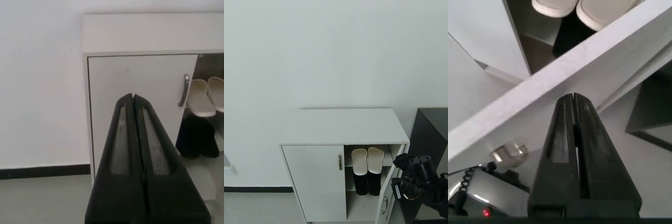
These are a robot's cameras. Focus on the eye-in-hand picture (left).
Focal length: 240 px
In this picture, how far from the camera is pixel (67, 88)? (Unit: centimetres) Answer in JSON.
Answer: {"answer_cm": 93.5}
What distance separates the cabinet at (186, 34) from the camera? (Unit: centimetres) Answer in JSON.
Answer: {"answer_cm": 62.8}
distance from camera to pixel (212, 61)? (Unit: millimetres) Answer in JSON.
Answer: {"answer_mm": 936}
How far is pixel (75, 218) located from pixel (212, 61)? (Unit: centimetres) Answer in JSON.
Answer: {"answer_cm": 91.1}
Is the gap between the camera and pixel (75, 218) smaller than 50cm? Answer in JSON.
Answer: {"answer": false}
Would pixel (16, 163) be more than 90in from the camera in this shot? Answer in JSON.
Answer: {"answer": false}
